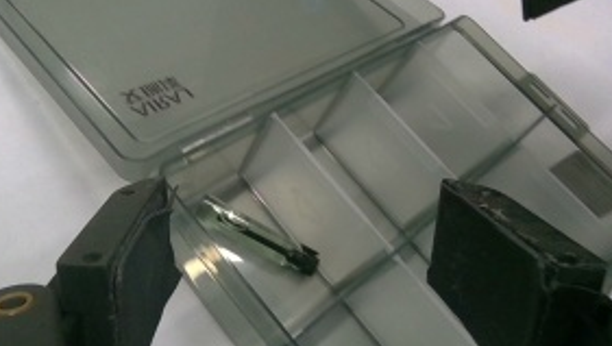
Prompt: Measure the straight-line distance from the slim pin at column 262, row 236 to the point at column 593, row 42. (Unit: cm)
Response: Approx. 34.1 centimetres.

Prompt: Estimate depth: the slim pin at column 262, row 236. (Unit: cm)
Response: Approx. 18.5 centimetres.

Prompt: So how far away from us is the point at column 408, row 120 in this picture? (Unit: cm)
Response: Approx. 24.6 centimetres.

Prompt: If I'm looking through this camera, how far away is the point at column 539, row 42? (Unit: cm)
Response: Approx. 36.5 centimetres.

